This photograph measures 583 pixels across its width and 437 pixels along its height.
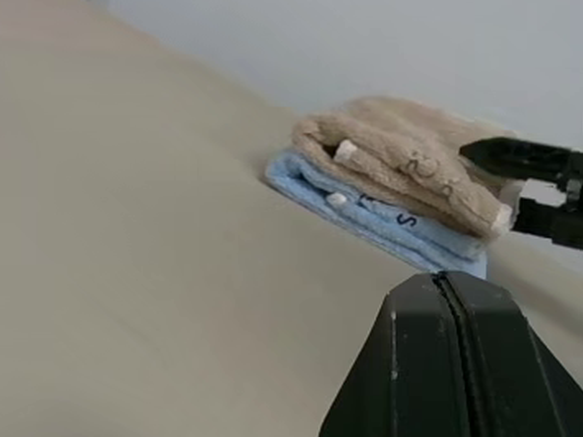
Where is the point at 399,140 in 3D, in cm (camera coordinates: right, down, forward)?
(7.1, -5.1, 41.8)

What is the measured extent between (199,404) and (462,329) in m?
0.146

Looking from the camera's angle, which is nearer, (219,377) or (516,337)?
(516,337)

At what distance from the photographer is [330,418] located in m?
0.069

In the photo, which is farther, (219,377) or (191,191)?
(191,191)

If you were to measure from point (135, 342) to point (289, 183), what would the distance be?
23.6 centimetres

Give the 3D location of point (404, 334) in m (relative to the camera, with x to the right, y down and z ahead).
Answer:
(0.013, 0.013, 0.072)

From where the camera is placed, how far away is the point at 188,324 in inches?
9.52

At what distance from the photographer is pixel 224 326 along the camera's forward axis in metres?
0.251

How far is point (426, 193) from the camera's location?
410 millimetres

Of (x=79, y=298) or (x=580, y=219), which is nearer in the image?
(x=79, y=298)

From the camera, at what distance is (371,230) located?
42.7 cm

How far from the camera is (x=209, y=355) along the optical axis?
229 millimetres

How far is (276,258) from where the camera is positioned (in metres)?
0.336

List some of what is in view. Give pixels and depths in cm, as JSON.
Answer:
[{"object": "towel", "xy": [394, 150], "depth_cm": 41.2}]

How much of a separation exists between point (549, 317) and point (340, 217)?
0.557ft

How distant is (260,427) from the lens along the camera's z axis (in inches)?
7.96

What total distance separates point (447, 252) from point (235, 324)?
0.656 ft
